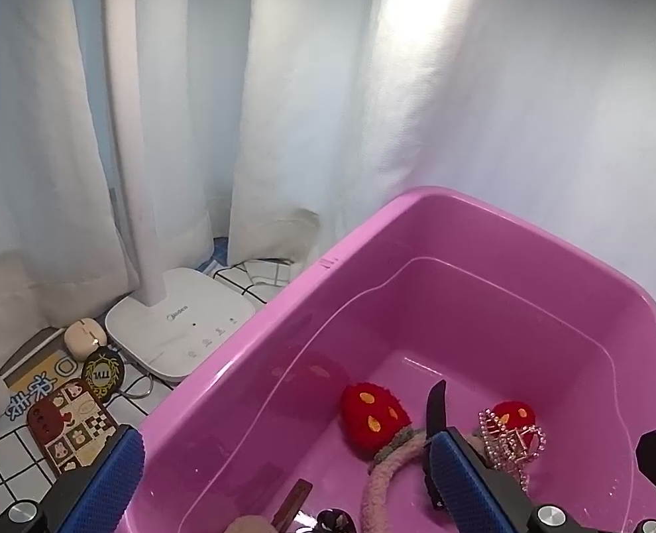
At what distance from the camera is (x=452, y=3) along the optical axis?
224 mm

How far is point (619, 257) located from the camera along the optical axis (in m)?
0.30

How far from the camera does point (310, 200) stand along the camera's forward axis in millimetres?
476

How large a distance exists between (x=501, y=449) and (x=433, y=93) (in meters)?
0.29

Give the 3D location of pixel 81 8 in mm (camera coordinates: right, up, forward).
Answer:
(-189, 220, 236)

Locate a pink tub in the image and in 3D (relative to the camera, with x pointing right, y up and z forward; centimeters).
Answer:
[484, 213], at (13.6, 4.9, 33.3)

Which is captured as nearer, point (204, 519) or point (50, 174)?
point (204, 519)

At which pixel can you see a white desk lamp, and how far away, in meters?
(182, 331), 0.409 meters

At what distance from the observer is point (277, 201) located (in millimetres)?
470

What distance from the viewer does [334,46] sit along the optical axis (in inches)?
14.01

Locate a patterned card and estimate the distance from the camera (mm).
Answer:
[69,420], 308 mm

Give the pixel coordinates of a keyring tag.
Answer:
(103,374)

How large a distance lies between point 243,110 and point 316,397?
0.28 metres

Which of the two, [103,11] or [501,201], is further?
[501,201]

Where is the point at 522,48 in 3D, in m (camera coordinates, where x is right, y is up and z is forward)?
(0.164, 0.186, 0.276)

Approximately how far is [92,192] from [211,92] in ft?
0.60

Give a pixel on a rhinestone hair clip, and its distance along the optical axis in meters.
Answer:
(513,447), 0.306 meters

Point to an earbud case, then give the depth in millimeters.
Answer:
(84, 336), 380 millimeters

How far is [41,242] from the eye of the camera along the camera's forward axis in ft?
1.10

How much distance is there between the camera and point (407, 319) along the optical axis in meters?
0.40

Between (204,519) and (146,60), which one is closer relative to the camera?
(204,519)

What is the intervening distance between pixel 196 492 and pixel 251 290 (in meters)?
0.33

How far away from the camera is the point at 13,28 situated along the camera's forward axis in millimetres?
207
